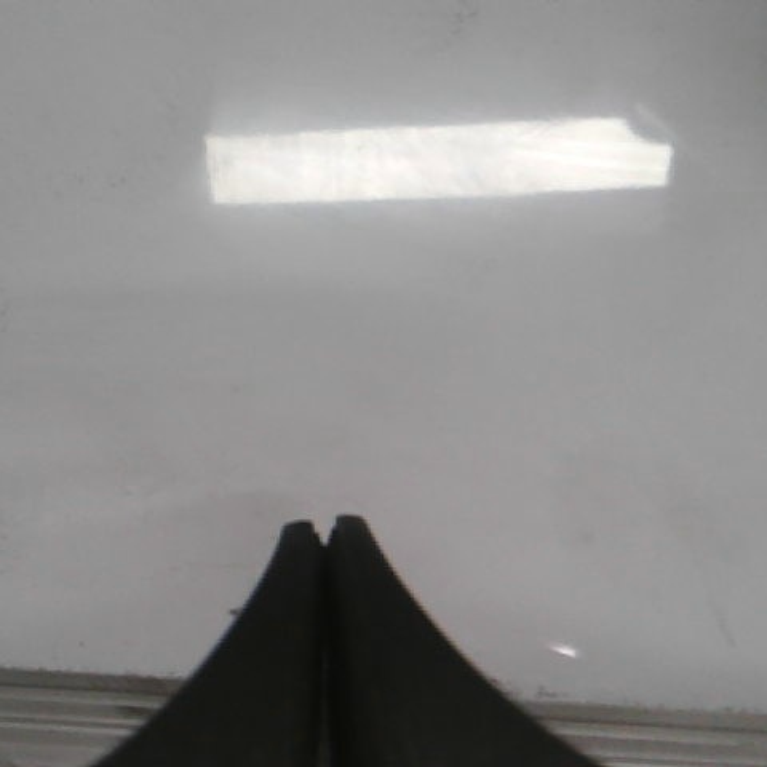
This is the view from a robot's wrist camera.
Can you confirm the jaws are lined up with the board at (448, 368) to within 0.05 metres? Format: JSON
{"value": true}
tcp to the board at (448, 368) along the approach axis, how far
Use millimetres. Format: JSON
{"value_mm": 57}
